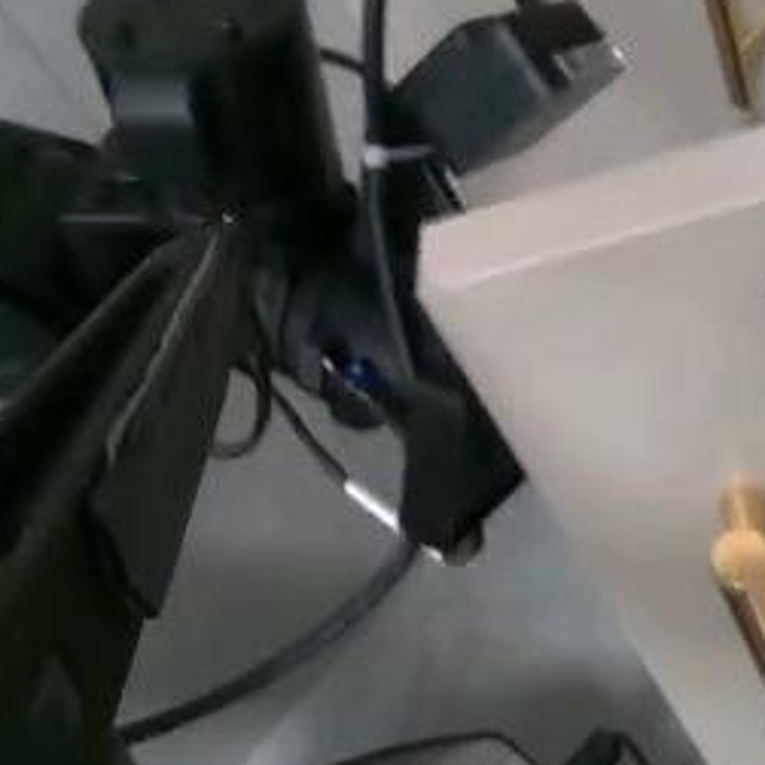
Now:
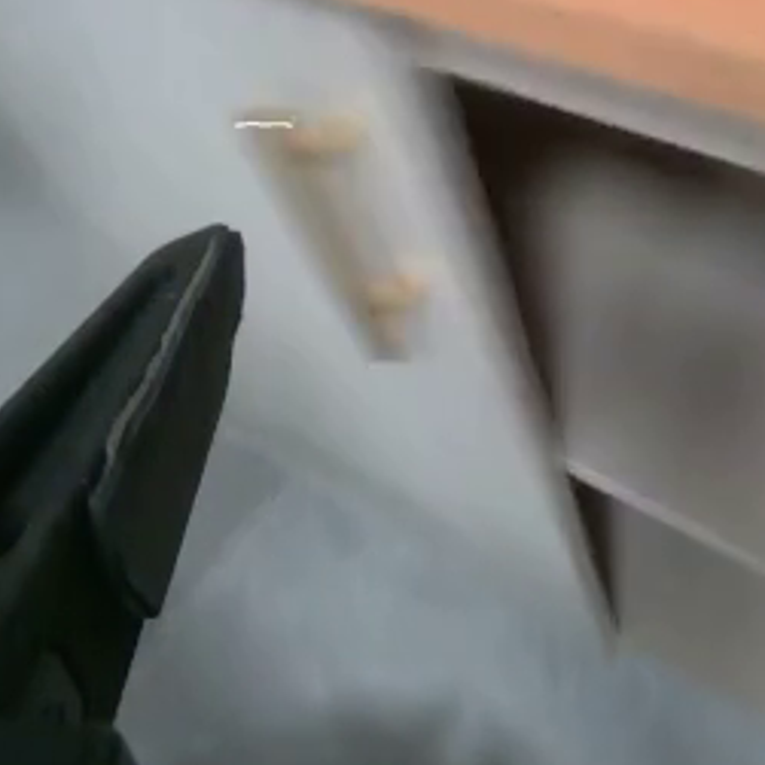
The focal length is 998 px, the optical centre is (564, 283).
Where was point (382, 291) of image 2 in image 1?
[737, 39]
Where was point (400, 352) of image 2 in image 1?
[741, 125]
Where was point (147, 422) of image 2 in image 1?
on the gripper
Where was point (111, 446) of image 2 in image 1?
on the gripper
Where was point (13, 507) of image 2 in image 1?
on the gripper
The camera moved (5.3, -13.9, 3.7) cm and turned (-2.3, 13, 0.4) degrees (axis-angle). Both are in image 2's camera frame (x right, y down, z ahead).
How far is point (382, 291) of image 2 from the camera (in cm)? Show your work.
Same point in image 1: (737, 39)
Lens distortion: small
Without the rotation = (737, 39) rotated by (2.3, -13, -0.4) degrees = (508, -1)
Shift in y = -1 - 291 = -292 px
Pixels from centre = -1 - 283 = -284 px
Depth = (focal length * move down - pixels from centre * move ahead) / shift = (998 * (-13.9) - (-284) * 3.7) / (-292) = (-13872.2 - (-1050.8)) / (-292) = -12821.4 / (-292) = 43.9 cm
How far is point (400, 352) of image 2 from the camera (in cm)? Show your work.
Same point in image 1: (741, 125)
Lens distortion: small
Without the rotation = (741, 125) rotated by (2.3, -13, -0.4) degrees = (512, 86)
Shift in y = 86 - 352 = -266 px
Pixels from centre = 86 - 283 = -197 px
Depth = (focal length * move down - pixels from centre * move ahead) / shift = (998 * (-13.9) - (-197) * 3.7) / (-266) = (-13872.2 - (-728.9)) / (-266) = -13143.3 / (-266) = 49.4 cm
